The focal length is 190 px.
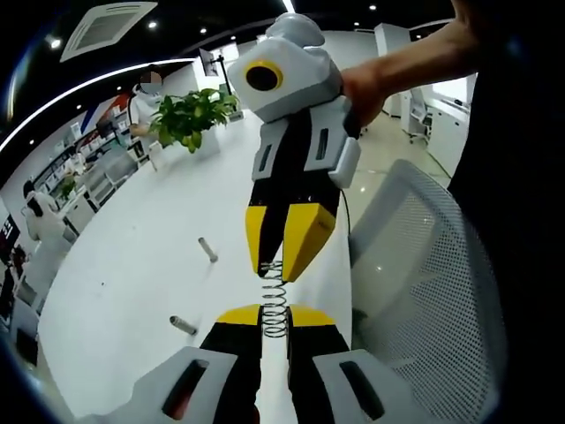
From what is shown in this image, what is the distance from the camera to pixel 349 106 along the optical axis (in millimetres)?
108

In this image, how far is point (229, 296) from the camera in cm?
27.6

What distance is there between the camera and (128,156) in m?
1.639

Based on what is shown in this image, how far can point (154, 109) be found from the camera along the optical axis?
1020 millimetres

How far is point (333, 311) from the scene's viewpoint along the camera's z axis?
0.232 m

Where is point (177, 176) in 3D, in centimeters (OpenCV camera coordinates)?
(-41.8, -18.3, 68.2)

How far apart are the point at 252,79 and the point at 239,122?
1.260 m

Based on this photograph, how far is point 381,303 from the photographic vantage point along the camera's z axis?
0.768ft

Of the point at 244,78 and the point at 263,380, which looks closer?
the point at 244,78

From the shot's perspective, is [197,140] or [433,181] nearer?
[433,181]

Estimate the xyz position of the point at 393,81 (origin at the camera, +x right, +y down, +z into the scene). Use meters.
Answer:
(0.131, -0.157, 0.137)

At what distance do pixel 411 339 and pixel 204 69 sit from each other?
2.221 meters

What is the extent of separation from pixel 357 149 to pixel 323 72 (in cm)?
5.8

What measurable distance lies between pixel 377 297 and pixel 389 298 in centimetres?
2.3

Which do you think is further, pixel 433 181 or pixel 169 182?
pixel 169 182

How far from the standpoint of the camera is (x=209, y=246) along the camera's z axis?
1.197 ft

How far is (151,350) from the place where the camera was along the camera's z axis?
0.674ft
